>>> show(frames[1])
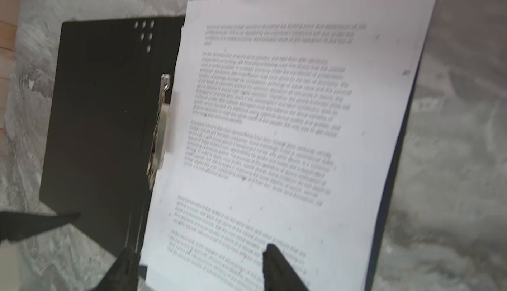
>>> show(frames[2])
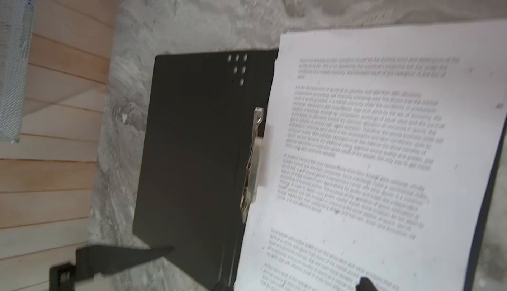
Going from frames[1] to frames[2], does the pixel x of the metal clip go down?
no
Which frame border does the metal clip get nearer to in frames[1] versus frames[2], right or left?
left
